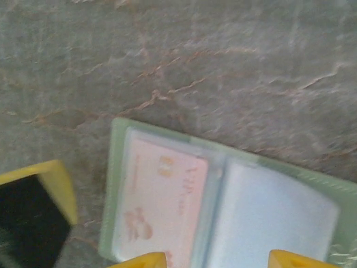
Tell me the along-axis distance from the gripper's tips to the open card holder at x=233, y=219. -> 48 mm
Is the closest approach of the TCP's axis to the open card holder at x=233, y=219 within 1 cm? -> no
